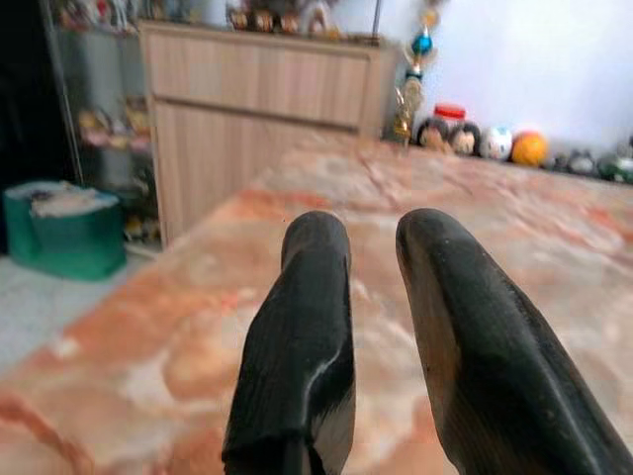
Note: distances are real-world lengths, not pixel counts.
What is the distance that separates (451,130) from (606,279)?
94.6cm

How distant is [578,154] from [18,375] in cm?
152.2

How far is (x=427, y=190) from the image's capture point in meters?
0.598

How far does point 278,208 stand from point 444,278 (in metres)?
0.424

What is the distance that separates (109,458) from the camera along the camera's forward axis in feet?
0.661

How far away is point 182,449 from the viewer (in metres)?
0.210

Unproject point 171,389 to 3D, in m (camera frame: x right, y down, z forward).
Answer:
(-0.089, 0.095, 0.242)

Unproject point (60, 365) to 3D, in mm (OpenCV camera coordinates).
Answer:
(-161, 82, 249)

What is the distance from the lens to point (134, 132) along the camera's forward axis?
1.430 metres

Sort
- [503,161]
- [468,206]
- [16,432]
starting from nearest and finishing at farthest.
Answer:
[16,432], [468,206], [503,161]

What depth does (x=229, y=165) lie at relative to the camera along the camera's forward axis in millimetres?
1053

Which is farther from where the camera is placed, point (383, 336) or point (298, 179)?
point (298, 179)

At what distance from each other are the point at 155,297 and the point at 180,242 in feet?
0.284

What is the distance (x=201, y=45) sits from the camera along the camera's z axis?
91.2cm

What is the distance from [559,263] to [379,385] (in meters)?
0.295

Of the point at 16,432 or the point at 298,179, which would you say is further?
the point at 298,179

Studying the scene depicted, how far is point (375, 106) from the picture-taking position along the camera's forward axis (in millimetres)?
984

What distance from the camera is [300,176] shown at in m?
0.594

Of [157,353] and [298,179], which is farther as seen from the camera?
[298,179]

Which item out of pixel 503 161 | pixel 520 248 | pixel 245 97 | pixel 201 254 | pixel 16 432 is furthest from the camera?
pixel 503 161

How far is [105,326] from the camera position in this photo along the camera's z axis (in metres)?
0.283

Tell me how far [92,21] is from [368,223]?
1.272 meters

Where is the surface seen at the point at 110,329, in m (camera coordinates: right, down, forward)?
(-0.146, 0.067, 0.280)
